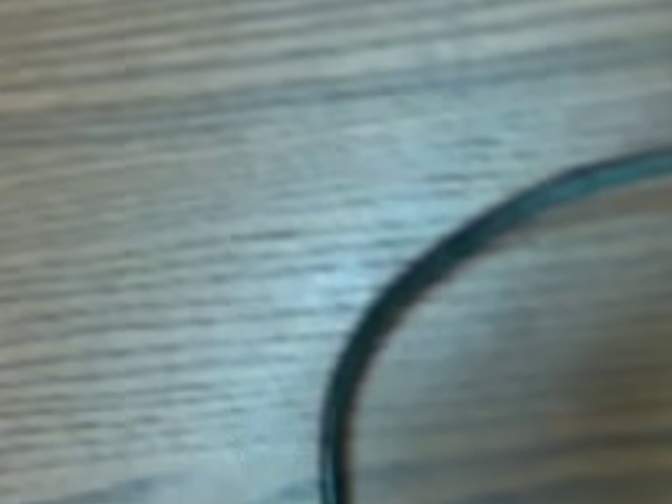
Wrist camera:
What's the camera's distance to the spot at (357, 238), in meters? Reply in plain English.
The distance from the camera to the spot at (357, 238) is 0.244 m.

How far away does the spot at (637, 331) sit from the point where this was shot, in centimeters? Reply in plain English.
Measured from the camera, the spot at (637, 331) is 23.3 cm away.

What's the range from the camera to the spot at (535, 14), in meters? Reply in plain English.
The camera is separated from the spot at (535, 14) by 0.239 m.

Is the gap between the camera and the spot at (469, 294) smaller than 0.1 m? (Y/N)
N

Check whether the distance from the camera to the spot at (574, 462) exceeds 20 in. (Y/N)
N

